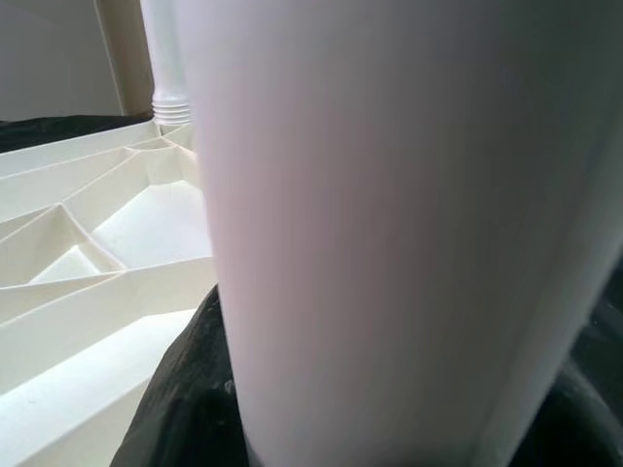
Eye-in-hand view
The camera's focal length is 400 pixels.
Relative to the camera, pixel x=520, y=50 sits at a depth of 0.041 m.
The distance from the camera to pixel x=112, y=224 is 0.311 m.
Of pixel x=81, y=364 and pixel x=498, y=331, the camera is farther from pixel x=81, y=364.
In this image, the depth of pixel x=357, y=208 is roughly 0.049 m.
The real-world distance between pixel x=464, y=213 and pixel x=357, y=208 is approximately 0.013 m.
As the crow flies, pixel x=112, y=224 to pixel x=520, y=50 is 0.325 m.
